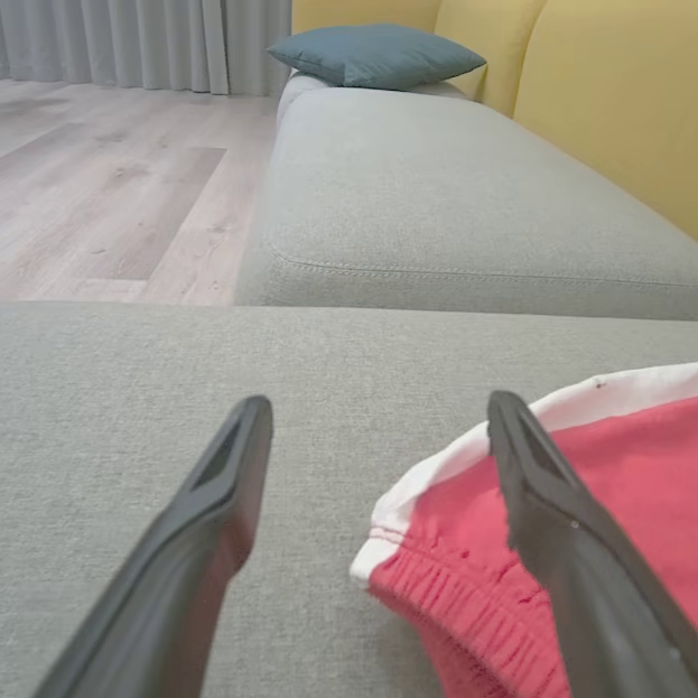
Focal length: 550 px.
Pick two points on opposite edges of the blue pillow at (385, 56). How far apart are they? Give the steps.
Physical size ≈ 61.4 cm
Opposite edges: (273, 56), (480, 56)
Size in the image = 480 − 273 = 207 px
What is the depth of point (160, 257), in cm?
129.8
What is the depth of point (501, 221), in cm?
60.8
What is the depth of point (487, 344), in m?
0.350
